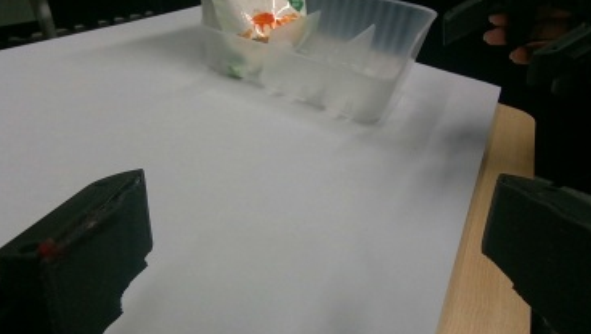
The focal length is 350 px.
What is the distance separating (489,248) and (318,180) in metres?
0.19

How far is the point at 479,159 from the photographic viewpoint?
1.102 feet

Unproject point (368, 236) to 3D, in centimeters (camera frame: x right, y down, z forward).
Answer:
(5.0, 4.8, 23.8)

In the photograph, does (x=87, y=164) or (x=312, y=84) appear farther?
(x=312, y=84)

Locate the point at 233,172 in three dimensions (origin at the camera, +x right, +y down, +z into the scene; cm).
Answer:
(-4.8, 0.4, 27.1)

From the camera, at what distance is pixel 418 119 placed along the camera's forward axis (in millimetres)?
384

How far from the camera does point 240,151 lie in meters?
0.29

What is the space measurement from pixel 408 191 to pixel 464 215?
0.04 metres

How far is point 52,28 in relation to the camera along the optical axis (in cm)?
155.1

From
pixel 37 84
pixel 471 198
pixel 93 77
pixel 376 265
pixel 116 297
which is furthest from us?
pixel 93 77

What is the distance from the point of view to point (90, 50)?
412 mm

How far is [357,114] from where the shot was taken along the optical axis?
1.170ft

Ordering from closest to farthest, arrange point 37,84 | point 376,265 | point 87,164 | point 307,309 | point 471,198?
1. point 307,309
2. point 376,265
3. point 87,164
4. point 471,198
5. point 37,84

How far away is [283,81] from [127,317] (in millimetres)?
271

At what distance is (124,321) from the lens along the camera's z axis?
169 mm

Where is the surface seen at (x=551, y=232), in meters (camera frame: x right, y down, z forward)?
(0.051, 0.013, 0.071)

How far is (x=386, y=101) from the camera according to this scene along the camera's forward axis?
345 millimetres

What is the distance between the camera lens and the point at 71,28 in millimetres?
2151

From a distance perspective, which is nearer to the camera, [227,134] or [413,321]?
[413,321]

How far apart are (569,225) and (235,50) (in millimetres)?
357

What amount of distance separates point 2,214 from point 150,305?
0.12m

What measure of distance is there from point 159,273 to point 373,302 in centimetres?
12.2
